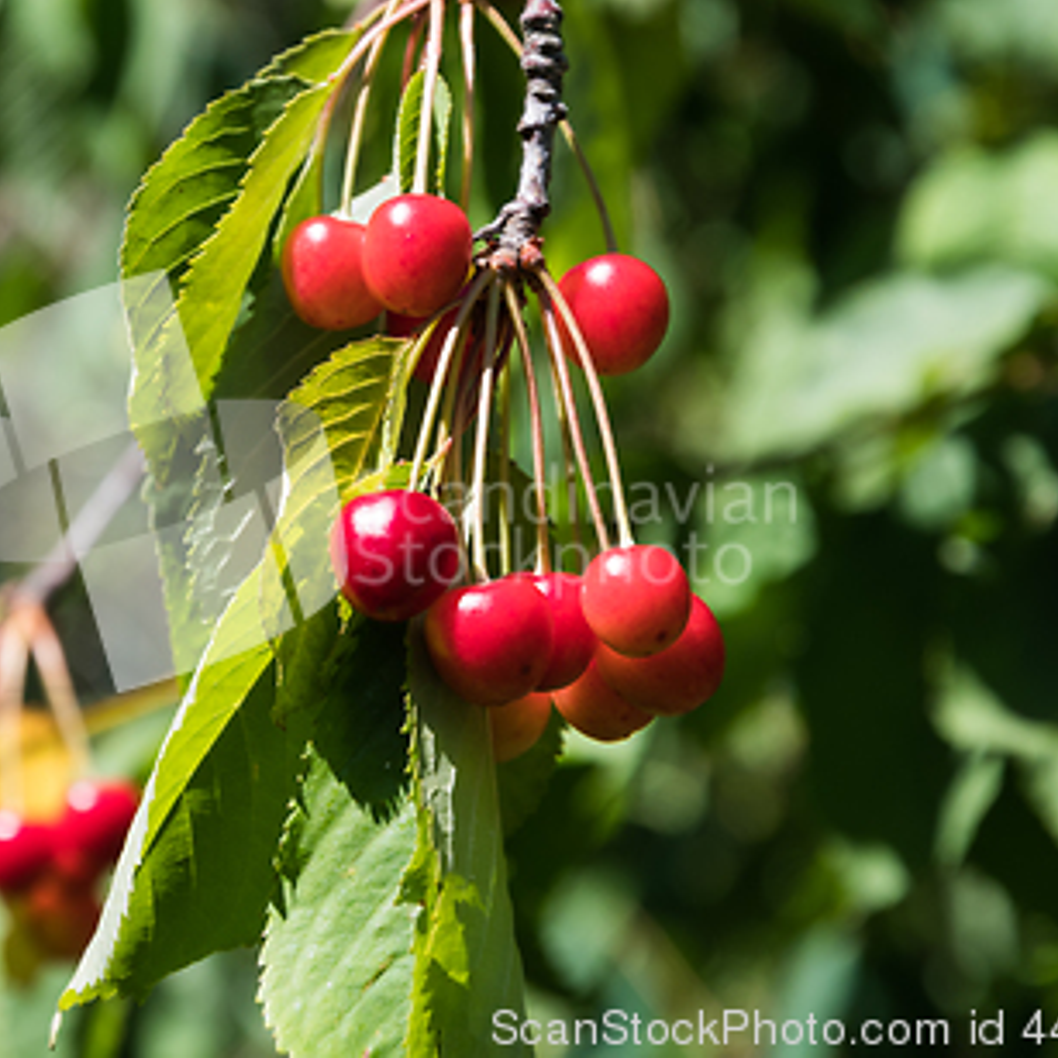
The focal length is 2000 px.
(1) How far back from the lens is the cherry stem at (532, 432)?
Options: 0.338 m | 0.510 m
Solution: 0.338 m
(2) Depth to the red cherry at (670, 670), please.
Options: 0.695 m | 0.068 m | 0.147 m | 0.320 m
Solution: 0.320 m
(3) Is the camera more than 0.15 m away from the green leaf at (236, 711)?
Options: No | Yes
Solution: Yes
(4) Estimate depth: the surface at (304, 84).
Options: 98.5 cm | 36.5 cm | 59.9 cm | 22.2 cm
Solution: 36.5 cm
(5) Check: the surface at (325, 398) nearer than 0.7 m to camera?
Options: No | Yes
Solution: Yes
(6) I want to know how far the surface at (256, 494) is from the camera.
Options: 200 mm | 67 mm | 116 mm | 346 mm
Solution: 346 mm
